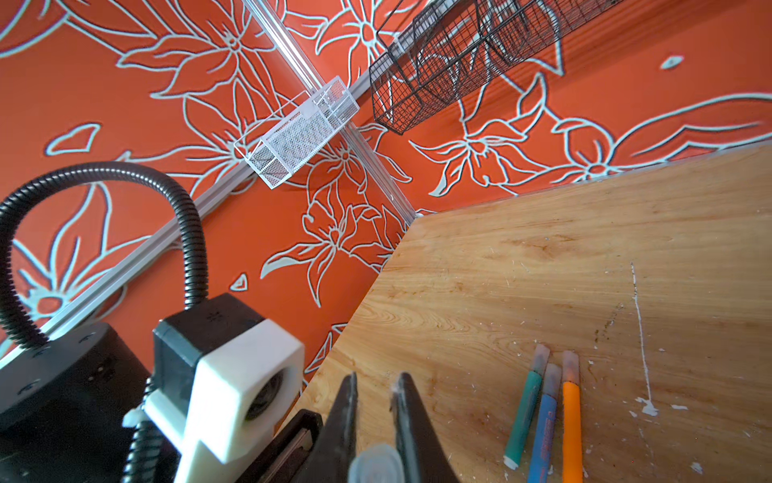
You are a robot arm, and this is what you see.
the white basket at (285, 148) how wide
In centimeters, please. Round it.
9 cm.
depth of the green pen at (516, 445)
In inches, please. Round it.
11 in.
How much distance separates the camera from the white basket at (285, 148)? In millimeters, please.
543 mm.
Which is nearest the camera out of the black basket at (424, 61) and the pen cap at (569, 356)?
The pen cap.
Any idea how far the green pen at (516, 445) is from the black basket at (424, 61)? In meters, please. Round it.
0.60 m.
